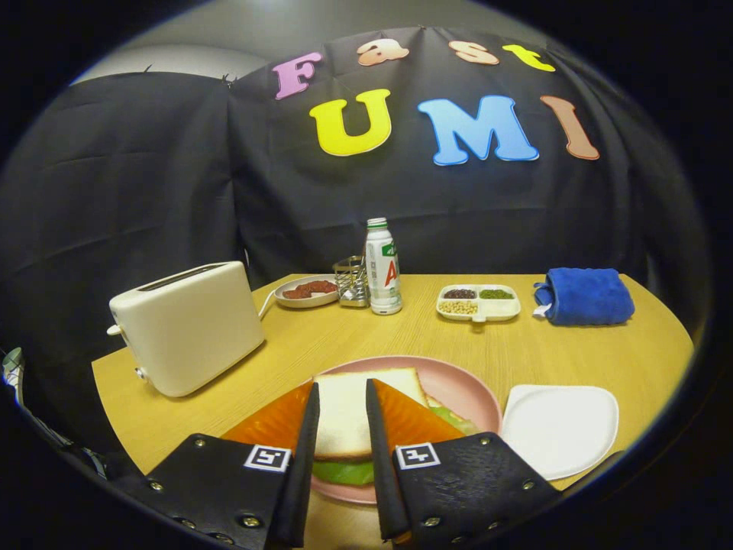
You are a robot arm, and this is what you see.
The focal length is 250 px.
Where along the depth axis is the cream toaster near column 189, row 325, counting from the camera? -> 9.7 inches
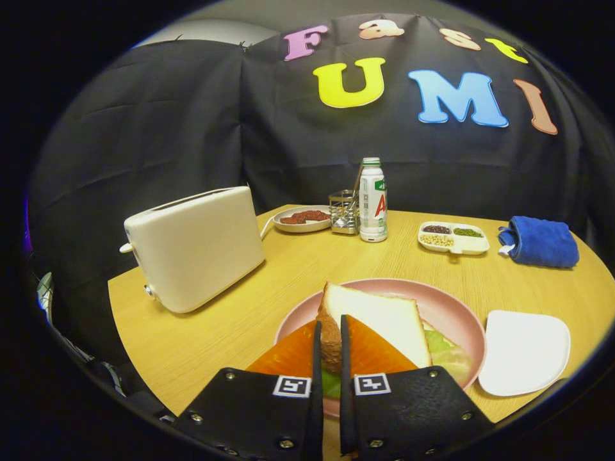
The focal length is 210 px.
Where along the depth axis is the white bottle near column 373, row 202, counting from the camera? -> 15.9 inches
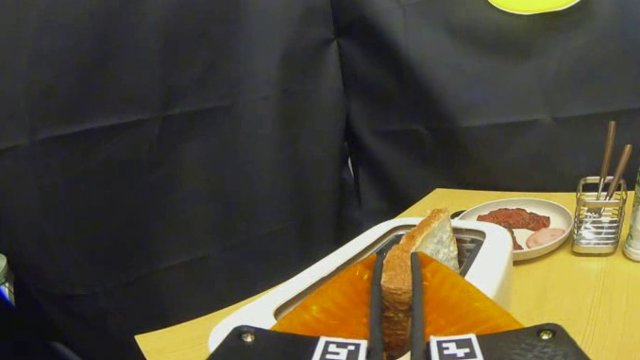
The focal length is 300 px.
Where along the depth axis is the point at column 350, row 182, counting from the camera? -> 36.9 inches
